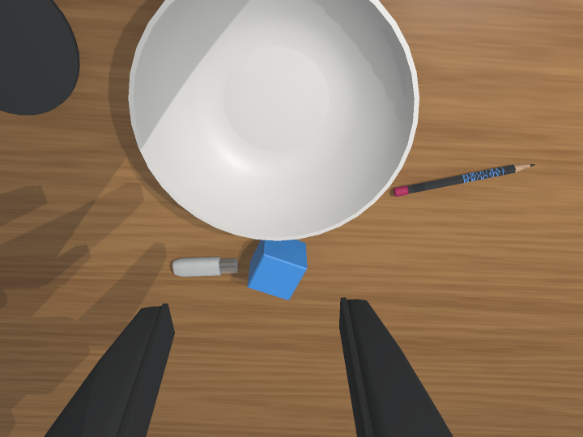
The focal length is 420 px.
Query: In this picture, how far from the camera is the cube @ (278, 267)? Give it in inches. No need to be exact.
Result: 13 inches
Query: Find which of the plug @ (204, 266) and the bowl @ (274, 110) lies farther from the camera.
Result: The plug
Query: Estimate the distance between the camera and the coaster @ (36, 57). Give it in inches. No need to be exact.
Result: 11 inches
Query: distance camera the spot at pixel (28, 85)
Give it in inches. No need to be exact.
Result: 11 inches
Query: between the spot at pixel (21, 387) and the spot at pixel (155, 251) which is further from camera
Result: The spot at pixel (21, 387)
